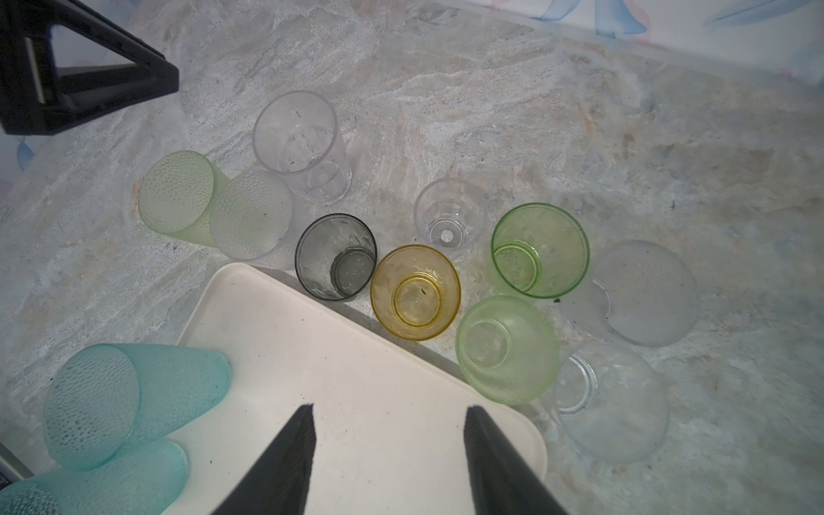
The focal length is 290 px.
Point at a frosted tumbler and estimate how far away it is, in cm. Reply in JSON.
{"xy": [127, 392], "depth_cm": 20.6}
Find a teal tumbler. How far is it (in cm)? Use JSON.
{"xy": [138, 483], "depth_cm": 24.8}
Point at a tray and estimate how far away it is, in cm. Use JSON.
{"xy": [390, 404], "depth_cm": 28.8}
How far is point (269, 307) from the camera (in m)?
0.327
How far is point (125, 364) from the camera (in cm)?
21.1
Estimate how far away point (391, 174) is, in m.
0.348
